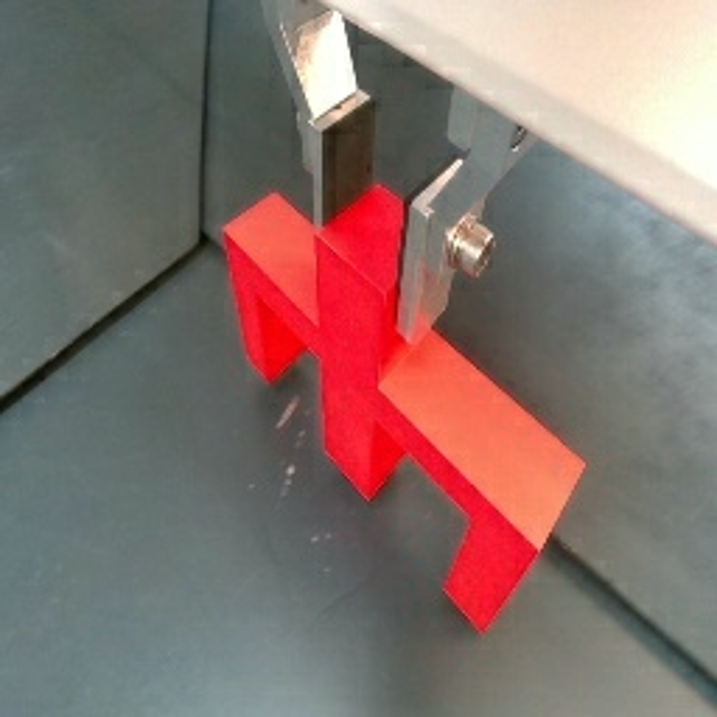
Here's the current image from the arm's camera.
Tell me if the surface at column 393, row 457 is beyond 10 in from the camera. (Y/N)
N

Tell me if the surface at column 362, row 424 is beyond 3 in from the camera. (Y/N)
Y

Tell me if the surface at column 228, row 457 is beyond 20 in from the camera. (Y/N)
N

Tell me if the surface at column 396, row 432 is beyond 10 in from the camera. (Y/N)
N

Tell me if the surface at column 365, row 306 is beyond 4 in from the camera. (Y/N)
Y

